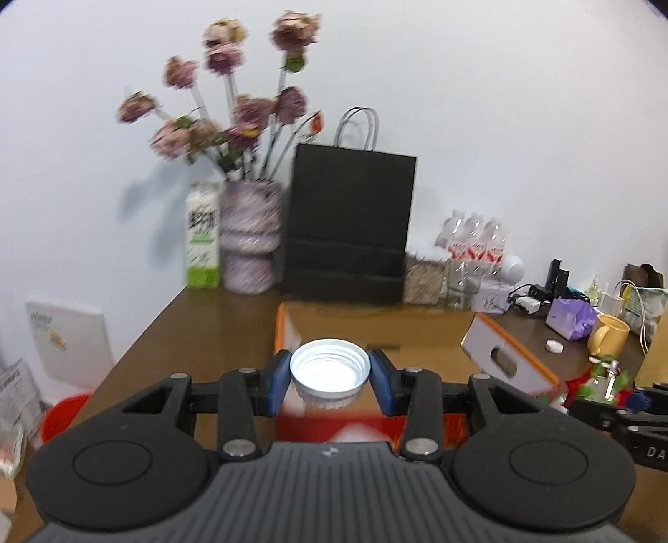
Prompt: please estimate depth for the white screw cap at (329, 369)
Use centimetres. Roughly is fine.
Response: 13 cm from the camera.

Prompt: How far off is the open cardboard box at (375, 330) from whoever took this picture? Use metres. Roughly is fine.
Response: 0.48 m or so.

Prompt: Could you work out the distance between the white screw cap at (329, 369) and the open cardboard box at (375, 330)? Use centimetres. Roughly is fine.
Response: approx 36 cm

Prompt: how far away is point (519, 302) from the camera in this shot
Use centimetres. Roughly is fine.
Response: Roughly 73 cm.

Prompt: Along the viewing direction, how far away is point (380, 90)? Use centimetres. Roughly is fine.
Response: It's 65 cm away.

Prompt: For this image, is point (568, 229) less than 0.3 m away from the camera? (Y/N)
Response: N

